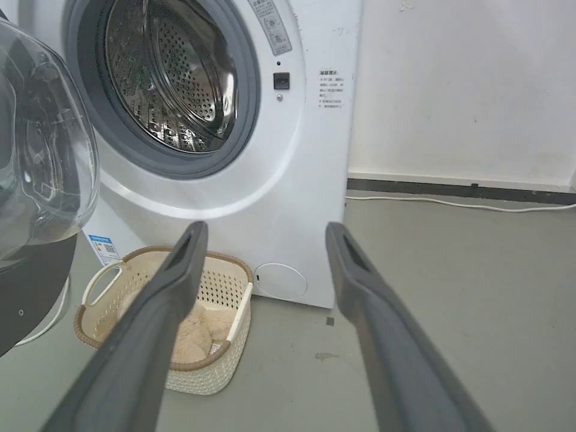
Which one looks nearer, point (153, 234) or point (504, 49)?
point (153, 234)

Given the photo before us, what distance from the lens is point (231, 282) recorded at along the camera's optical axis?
61.5 centimetres

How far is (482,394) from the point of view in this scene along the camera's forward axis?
1.733 feet

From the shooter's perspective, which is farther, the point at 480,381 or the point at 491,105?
the point at 491,105

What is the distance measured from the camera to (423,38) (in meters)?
0.773

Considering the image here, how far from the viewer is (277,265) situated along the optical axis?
58.9 cm

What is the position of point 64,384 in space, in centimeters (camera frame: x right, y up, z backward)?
(-43.3, -33.0, -52.4)

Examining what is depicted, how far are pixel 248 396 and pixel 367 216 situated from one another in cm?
62.4

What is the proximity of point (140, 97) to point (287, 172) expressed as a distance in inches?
15.94

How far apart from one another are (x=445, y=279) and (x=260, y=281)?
1.462 ft

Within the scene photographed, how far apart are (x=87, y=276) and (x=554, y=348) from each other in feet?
3.507

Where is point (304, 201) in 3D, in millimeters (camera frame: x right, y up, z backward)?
(26, 25, -485)

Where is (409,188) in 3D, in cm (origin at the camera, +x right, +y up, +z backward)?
(40.0, 9.2, -102.2)

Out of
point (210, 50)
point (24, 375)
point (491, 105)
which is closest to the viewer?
point (24, 375)

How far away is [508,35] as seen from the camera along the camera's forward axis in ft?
2.416

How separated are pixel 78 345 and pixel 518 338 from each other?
90.4 cm

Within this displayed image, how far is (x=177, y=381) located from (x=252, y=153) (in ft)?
1.280

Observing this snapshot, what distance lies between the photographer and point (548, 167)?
0.902 meters

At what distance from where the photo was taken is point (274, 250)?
0.565 metres

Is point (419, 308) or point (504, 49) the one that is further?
point (504, 49)

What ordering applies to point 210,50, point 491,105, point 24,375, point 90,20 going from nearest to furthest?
1. point 90,20
2. point 24,375
3. point 210,50
4. point 491,105

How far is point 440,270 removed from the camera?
0.762 metres

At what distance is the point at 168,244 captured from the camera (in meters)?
0.624
